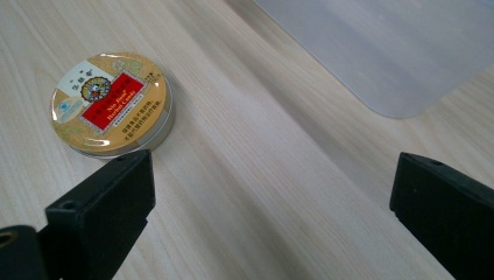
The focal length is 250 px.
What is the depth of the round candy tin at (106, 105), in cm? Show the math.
True span ≈ 6.9 cm
Edges: (53, 117), (169, 92)
Span in pixels = sqrt((169 - 53)^2 + (117 - 92)^2) = 119 px
Depth = focal length * true span / span in pixels = 250 * 6.9 / 119 = 14.5 cm
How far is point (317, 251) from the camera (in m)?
0.142
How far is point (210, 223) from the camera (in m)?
0.148
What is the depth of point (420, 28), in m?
0.200
